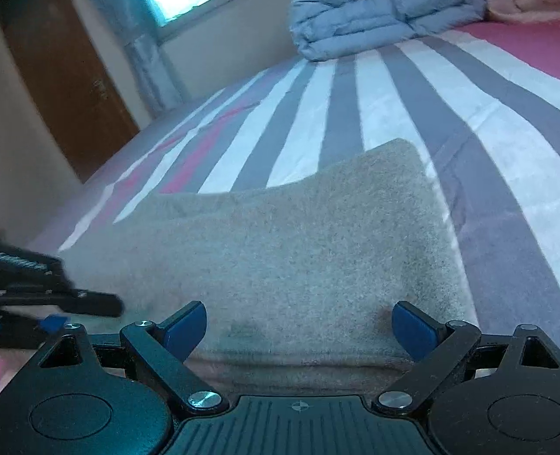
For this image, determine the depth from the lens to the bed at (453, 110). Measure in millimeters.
272 millimeters
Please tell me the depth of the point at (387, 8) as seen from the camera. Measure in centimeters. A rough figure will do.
67 centimeters
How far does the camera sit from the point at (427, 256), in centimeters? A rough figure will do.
16 centimeters
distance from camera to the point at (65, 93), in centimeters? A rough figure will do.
183 centimeters
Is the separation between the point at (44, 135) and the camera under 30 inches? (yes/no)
no
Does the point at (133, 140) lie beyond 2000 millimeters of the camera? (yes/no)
no
